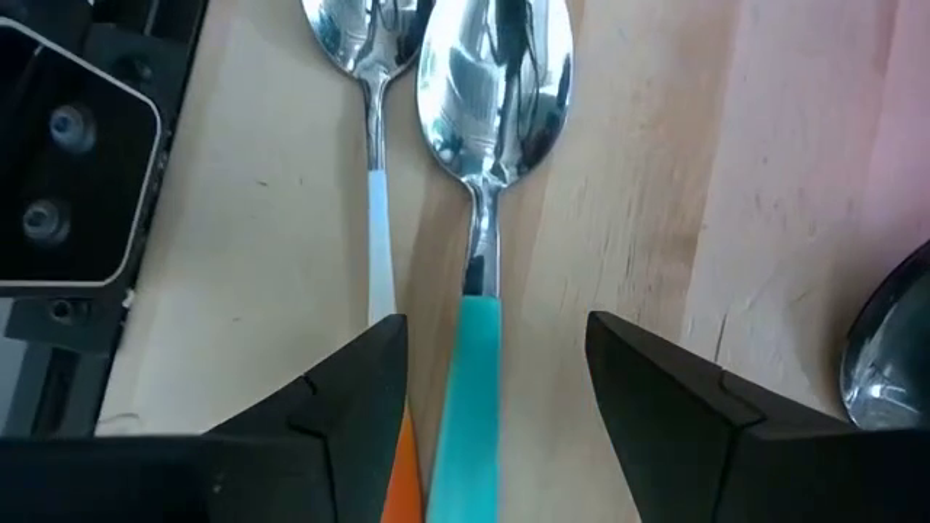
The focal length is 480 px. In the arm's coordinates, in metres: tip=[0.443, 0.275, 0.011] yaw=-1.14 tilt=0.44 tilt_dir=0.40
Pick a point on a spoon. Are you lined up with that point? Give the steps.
Spoon: at (487, 218)
Spot straight below the gripper: (506, 337)
Error right in the picture ≈ -0.005 m
Error up in the picture ≈ 0.028 m
Picture right, in the arm's axes = (cos(yaw), sin(yaw)) = (cos(-1.14), sin(-1.14)) = (0.418, -0.909)
Picture up, in the arm's axes = (-sin(yaw), cos(yaw)) = (0.909, 0.418)
Move = error right × picture right + error up × picture up = -0.005 × (0.418, -0.909) + 0.028 × (0.909, 0.418) = (0.023, 0.016) m
New position = tip + move = (0.443, 0.275) + (0.023, 0.016) = (0.466, 0.291) m
Length of the move = √(0.023² + 0.016²) = 0.028 m
Lined up (within 0.02 m)? 0.028 ≥ 0.02, so no
